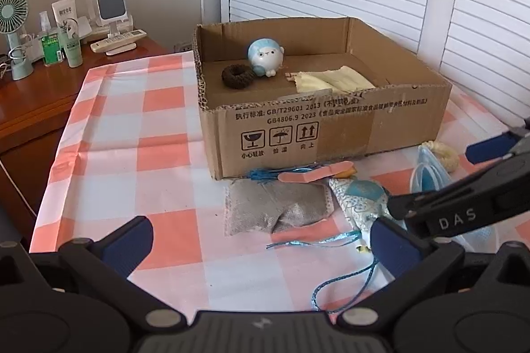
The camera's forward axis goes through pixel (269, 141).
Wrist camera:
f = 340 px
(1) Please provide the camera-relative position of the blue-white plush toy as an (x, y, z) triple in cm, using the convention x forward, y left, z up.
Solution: (42.0, -0.2, 11.2)
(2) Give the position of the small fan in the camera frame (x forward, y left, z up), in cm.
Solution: (54.6, 56.7, 30.1)
